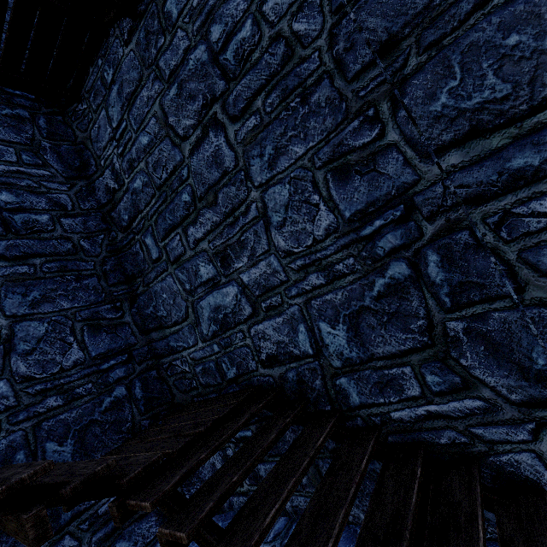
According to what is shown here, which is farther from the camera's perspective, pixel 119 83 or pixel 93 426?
pixel 119 83

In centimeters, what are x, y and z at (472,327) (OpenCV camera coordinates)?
(157, 43, 216)

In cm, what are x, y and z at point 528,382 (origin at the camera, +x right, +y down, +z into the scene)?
(187, 80, 201)

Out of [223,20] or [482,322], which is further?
[223,20]

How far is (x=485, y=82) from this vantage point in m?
1.93

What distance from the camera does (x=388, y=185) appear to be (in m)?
2.36

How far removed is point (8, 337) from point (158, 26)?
452 cm

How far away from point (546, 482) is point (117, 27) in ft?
23.7

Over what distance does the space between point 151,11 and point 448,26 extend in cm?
382

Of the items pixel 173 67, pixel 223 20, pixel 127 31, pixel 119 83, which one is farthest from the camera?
pixel 119 83

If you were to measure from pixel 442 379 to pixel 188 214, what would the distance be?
11.5 ft

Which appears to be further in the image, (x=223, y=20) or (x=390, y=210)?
(x=223, y=20)

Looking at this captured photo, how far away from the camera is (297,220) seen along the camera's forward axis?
2.89m

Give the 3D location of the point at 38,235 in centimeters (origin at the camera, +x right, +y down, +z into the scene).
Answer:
(-360, -58, 419)

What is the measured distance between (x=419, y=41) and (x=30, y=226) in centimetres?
535

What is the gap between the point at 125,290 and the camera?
186 inches

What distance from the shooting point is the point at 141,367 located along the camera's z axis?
4.45 m

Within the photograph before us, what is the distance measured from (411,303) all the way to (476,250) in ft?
2.07

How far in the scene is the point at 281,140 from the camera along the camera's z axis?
2875 millimetres

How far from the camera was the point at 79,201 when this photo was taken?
4871 mm

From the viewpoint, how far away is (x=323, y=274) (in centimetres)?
281

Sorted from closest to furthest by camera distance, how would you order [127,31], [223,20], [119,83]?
[223,20] → [127,31] → [119,83]

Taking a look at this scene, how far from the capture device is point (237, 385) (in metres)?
3.75
